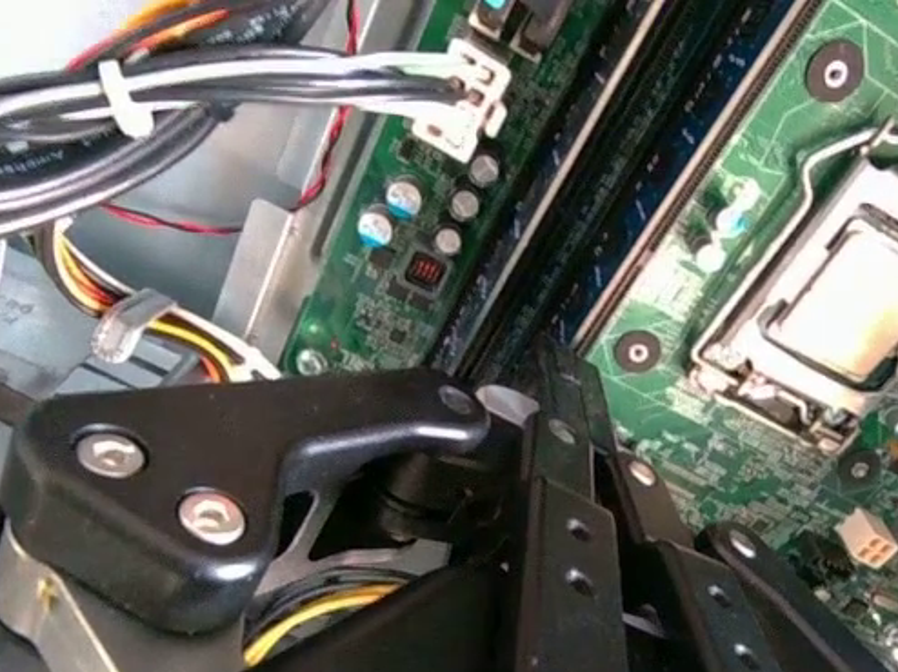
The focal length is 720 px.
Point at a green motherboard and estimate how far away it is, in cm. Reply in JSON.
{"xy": [382, 298], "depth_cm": 18.1}
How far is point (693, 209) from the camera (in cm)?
16.7
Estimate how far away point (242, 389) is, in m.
0.094
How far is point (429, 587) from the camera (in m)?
0.085
